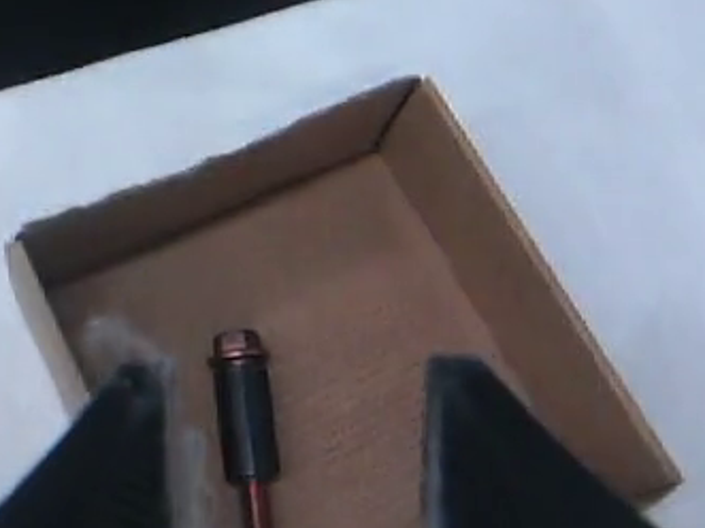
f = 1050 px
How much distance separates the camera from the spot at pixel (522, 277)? Close to 0.360 m.
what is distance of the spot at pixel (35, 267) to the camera It's roughly 0.334 m from the lens.
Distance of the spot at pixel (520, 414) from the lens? 0.103 m.
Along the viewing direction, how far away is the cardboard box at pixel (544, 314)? It's about 0.356 m away.
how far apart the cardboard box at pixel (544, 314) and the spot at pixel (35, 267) That's roughly 0.167 m.
